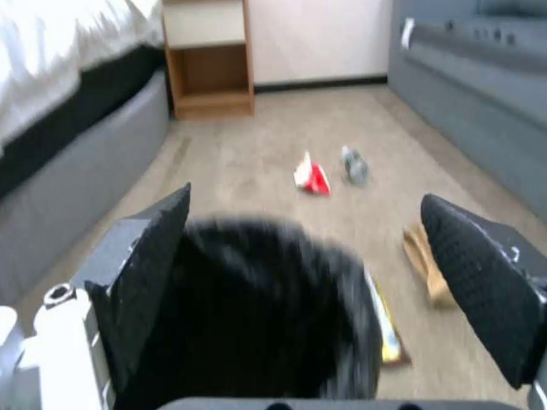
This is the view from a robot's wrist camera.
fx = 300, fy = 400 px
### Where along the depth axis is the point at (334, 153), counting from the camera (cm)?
around 117 cm

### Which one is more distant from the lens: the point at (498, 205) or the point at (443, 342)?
the point at (498, 205)

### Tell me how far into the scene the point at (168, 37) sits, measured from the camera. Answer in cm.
around 141 cm

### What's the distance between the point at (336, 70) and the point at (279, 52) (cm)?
around 35 cm

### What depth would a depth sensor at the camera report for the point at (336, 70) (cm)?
around 181 cm

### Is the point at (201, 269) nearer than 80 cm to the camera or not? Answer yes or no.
yes

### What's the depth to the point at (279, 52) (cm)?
around 177 cm

